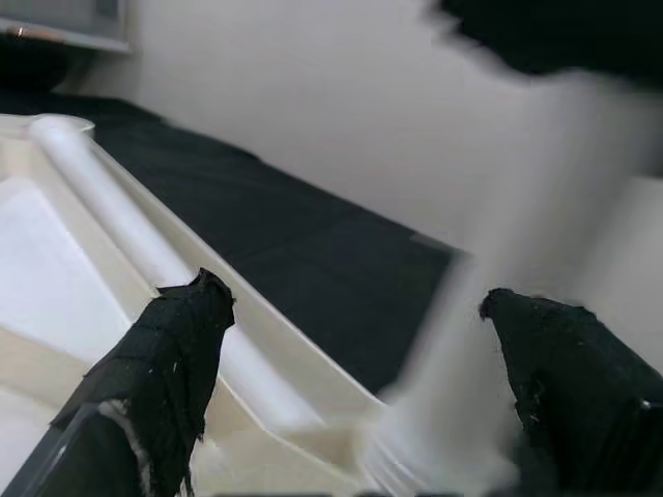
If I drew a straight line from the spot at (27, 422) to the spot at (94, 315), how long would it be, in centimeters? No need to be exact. About 6 centimeters.
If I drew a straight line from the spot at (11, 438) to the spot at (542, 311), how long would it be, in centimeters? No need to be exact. About 19 centimeters.
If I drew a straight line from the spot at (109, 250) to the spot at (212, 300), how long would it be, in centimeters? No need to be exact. About 20 centimeters.
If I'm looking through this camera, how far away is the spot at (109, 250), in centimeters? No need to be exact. 26 centimeters.
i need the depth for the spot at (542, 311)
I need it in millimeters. Estimated at 84 millimeters.
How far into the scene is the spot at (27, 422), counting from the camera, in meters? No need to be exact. I'd estimate 0.17 meters.
